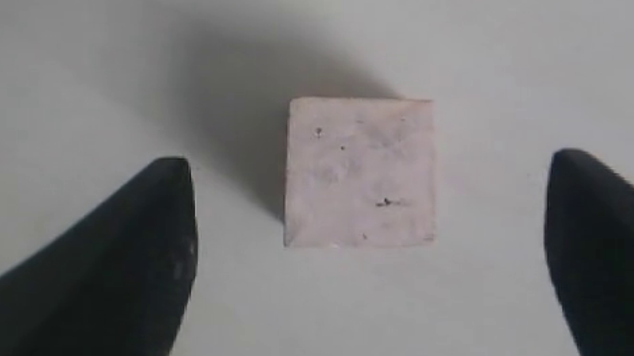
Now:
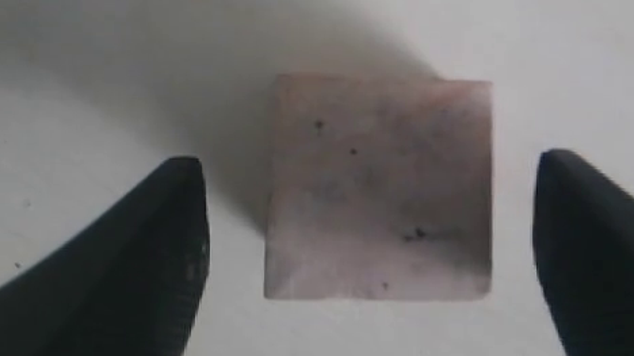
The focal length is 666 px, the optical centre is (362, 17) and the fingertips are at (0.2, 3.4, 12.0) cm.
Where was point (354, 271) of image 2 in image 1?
[343, 228]
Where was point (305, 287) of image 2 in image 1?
[310, 239]
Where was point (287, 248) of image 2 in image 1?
[298, 213]
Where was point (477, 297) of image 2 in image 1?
[426, 243]
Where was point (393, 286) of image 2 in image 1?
[370, 237]
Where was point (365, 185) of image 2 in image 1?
[350, 171]
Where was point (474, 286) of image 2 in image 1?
[424, 236]
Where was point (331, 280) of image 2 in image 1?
[328, 234]
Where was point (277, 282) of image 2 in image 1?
[291, 236]
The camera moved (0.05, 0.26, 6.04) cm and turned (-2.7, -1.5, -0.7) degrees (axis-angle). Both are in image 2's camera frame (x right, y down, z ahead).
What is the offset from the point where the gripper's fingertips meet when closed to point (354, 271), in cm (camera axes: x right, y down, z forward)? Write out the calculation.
In image 1: (343, 228)
Lens distortion: small
Corrected for the turn = (343, 228) rotated by (2.7, 1.5, 0.7) degrees = (358, 194)
Parallax in y = 194 - 271 = -77 px
Pixels from centre = 194 - 17 = 177 px
Depth = (focal length * move down - pixels from centre * move ahead) / parallax = (666 * 0.26 - 177 * 6.04) / (-77) = (173.16 - 1069.08) / (-77) = -895.92 / (-77) = 11.6 cm
Right of the camera = (x - centre x) * depth / focal length = (354 - 362) * 11.6 / 666 = -0.1 cm
Down from the camera = (y - centre y) * depth / focal length = (271 - 17) * 11.6 / 666 = 4.4 cm
Offset = (right, down, depth) - fingertips = (-0.1, 4.4, 11.6) - (0.2, 3.4, 12.0) = (-0.3, 1.0, -0.4) cm
Would closing now pinch that exact spot? yes
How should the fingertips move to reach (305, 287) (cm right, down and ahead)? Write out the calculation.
In image 1: (310, 239)
Lens distortion: small
Corrected for the turn = (310, 239) rotated by (2.7, 1.5, 0.7) degrees = (326, 204)
Parallax in y = 204 - 287 = -83 px
Pixels from centre = 204 - 17 = 187 px
Depth = (focal length * move down - pixels from centre * move ahead) / parallax = (666 * 0.26 - 187 * 6.04) / (-83) = (173.16 - 1129.48) / (-83) = -956.32 / (-83) = 11.5 cm
Right of the camera = (x - centre x) * depth / focal length = (305 - 362) * 11.5 / 666 = -1.0 cm
Down from the camera = (y - centre y) * depth / focal length = (287 - 17) * 11.5 / 666 = 4.7 cm
Offset = (right, down, depth) - fingertips = (-1.0, 4.7, 11.5) - (0.2, 3.4, 12.0) = (-1.2, 1.3, -0.5) cm
Would closing now pinch that exact spot? maybe
